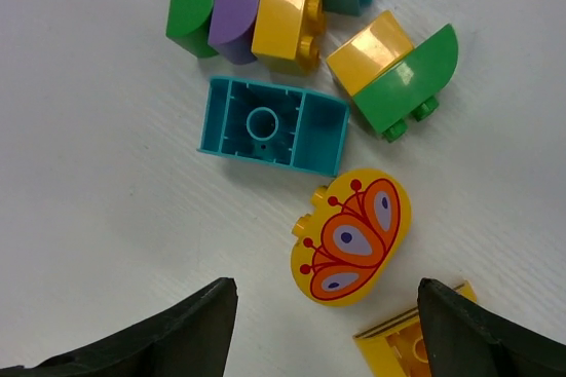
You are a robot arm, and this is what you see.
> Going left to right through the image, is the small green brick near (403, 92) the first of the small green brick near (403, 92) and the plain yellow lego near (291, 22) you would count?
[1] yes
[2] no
[2] no
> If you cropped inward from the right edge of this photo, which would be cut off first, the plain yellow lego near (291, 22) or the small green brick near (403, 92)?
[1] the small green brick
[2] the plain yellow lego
[1] the small green brick
